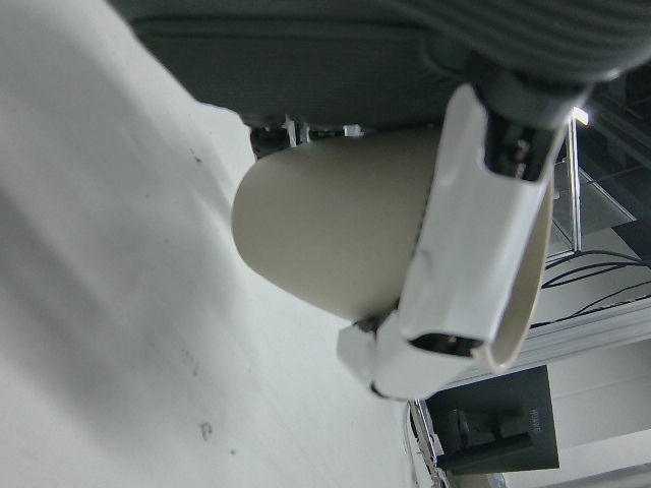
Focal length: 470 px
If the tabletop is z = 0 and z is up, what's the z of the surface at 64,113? ~0 mm.
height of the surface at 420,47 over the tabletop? ~105 mm.
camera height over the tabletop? ~94 mm.
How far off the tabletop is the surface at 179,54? ~67 mm.
